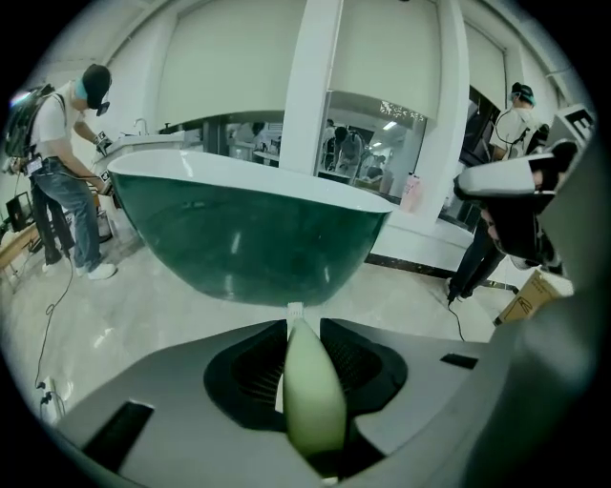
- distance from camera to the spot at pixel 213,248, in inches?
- 14.8 in
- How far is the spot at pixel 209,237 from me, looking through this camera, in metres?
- 0.355 m
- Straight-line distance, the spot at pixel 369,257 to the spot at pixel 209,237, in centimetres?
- 98.9 cm
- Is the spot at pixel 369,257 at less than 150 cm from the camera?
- yes
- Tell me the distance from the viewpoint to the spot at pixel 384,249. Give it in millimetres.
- 955 mm
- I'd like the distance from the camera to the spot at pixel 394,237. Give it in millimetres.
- 900 mm
